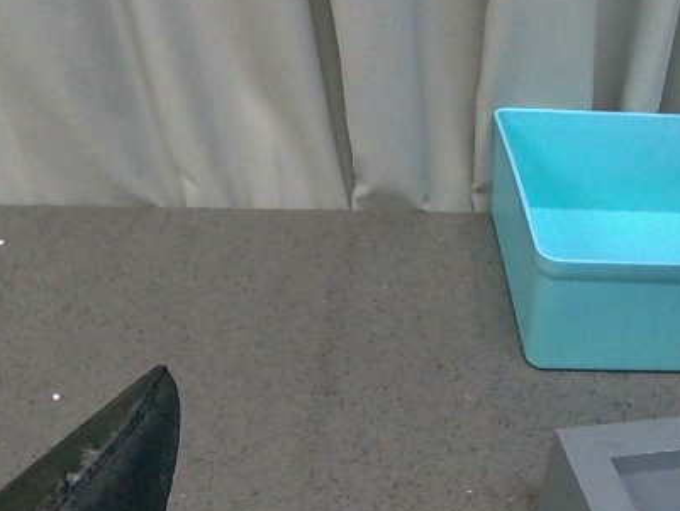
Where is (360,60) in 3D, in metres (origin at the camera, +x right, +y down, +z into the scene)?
(0.017, -0.159, 0.553)

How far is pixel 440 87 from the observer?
60.2cm

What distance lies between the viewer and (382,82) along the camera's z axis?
22.32 inches

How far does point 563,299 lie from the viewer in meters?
0.43

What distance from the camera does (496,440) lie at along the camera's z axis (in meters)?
0.42

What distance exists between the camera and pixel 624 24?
57.2 cm

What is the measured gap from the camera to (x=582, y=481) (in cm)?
30.1

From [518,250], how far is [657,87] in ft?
0.75

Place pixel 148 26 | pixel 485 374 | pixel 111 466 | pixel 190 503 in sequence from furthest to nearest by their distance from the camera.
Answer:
pixel 148 26, pixel 485 374, pixel 190 503, pixel 111 466

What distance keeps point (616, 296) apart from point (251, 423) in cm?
24.7

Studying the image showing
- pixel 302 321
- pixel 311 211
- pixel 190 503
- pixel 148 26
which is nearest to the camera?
pixel 190 503

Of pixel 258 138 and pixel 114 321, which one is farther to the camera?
pixel 258 138

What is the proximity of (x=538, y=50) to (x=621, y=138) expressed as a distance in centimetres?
12.0

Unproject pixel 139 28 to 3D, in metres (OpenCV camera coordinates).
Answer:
(-0.164, -0.188, 0.571)

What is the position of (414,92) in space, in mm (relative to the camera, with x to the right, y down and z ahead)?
(66, -142, 589)

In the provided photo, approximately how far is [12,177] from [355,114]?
0.34 meters

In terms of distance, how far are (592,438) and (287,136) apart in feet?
1.31

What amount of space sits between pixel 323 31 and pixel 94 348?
313mm

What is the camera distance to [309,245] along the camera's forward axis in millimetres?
614

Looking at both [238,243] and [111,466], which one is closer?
[111,466]

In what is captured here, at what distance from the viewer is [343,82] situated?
0.57 meters

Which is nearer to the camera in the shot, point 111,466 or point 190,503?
point 111,466

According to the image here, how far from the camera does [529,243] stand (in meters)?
0.44
